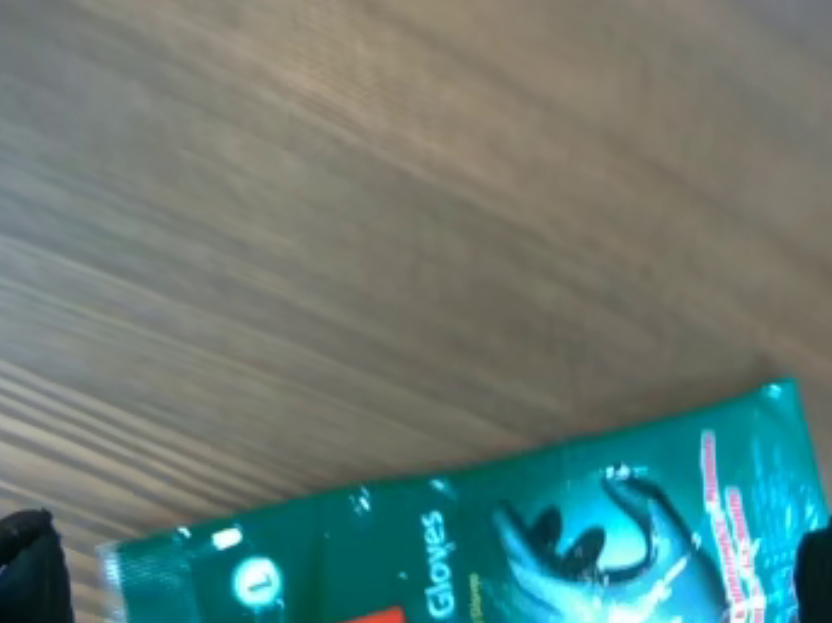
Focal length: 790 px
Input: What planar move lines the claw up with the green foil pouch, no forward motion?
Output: Right by 1.7 inches, then down by 6.3 inches.
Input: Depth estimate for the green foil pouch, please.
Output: About 11.7 inches.
